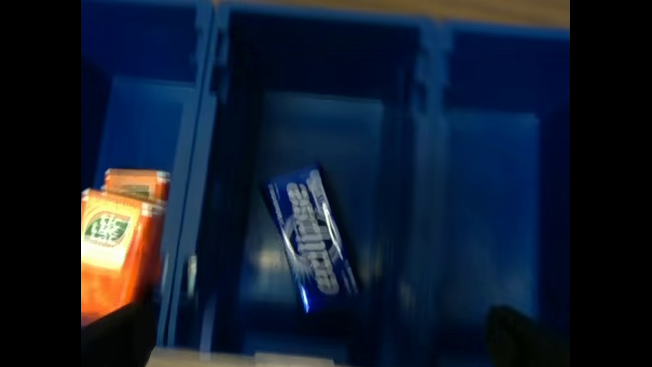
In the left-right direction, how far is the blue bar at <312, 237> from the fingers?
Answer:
Left by 0.8 cm.
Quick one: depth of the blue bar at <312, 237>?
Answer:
19.8 cm.
